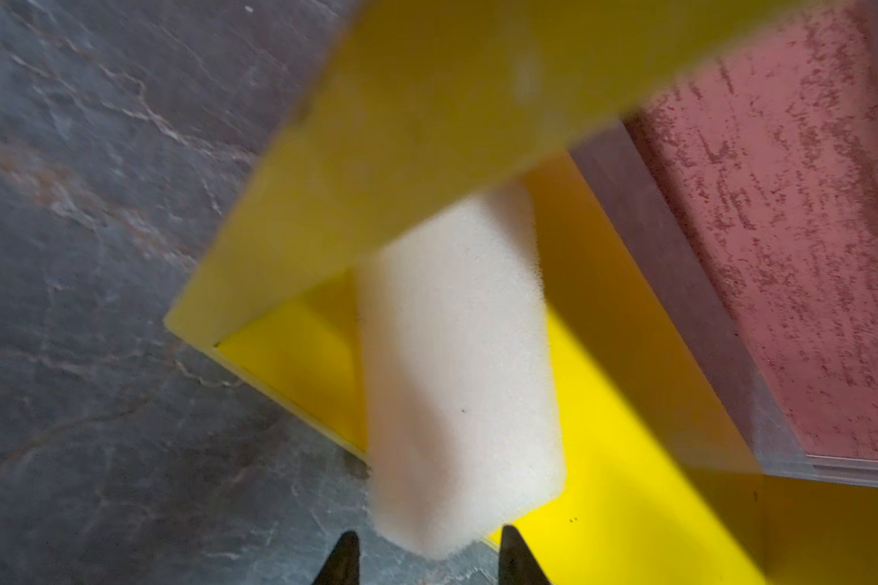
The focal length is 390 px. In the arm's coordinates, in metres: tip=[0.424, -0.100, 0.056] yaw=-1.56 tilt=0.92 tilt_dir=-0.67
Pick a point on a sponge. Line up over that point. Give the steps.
Sponge: at (466, 456)
Spot straight below the gripper: (337, 513)
Error right in the picture: about 0.020 m
Error up in the picture: about 0.019 m
Picture right, in the arm's axes = (cos(yaw), sin(yaw)) = (cos(-1.56), sin(-1.56)) = (0.011, -1.000)
Picture up, in the arm's axes = (-sin(yaw), cos(yaw)) = (1.000, 0.011)
Move = error right * picture right + error up * picture up = 0.020 * (0.011, -1.000) + 0.019 * (1.000, 0.011) = (0.019, -0.020) m
Goal = tip + move = (0.424, -0.100) + (0.019, -0.020) = (0.443, -0.120) m
Distance to move = sqrt(0.019^2 + (-0.020)^2) = 0.028 m
Already lined up (within 0.02 m)? 0.028 >= 0.02, so no
